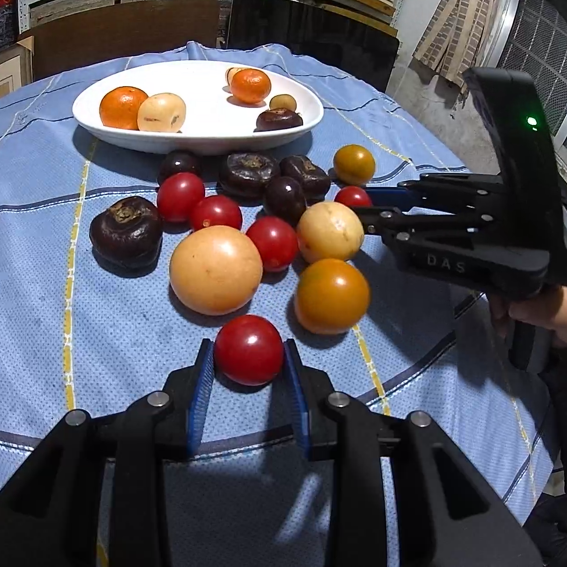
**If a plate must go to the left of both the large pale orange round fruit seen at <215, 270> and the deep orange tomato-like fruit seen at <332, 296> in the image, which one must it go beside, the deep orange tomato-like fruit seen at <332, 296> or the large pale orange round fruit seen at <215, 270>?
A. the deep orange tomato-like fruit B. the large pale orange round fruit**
B. the large pale orange round fruit

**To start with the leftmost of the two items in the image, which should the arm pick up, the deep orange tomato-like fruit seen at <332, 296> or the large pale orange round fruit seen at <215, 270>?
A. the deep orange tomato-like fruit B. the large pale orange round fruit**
B. the large pale orange round fruit

